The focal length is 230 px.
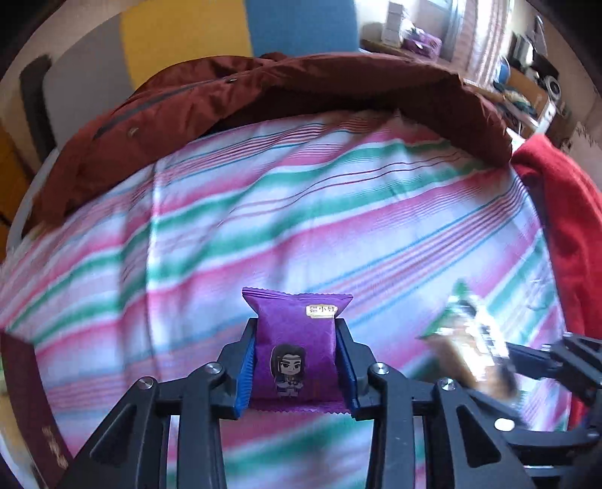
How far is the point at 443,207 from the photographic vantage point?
175 mm

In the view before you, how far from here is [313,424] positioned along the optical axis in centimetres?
10.2

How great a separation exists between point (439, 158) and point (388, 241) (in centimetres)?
15.4

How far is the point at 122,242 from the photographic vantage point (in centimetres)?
16.5

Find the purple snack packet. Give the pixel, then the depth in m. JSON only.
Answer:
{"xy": [295, 339], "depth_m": 0.091}

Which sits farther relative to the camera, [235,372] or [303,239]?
[303,239]

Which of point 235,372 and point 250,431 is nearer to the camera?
point 235,372

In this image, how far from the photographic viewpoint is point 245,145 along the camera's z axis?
20.7 centimetres

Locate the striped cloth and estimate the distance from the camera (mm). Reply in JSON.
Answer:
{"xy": [263, 211], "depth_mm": 164}

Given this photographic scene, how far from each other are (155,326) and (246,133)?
20.8 centimetres

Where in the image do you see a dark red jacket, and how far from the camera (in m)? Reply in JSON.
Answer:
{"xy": [263, 94], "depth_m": 0.206}

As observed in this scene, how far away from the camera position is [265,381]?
0.087 m

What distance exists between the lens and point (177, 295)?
133mm

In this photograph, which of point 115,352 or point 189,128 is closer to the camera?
point 115,352

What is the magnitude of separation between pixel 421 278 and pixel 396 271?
0.021m

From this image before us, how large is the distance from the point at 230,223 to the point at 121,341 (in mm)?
121

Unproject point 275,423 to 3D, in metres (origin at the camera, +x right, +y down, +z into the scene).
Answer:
(-0.011, 0.085, 0.101)

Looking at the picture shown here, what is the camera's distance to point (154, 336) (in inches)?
4.62

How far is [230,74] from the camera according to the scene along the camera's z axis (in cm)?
25.5

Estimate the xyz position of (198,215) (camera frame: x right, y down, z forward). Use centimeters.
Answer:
(-7.5, -3.7, 16.5)
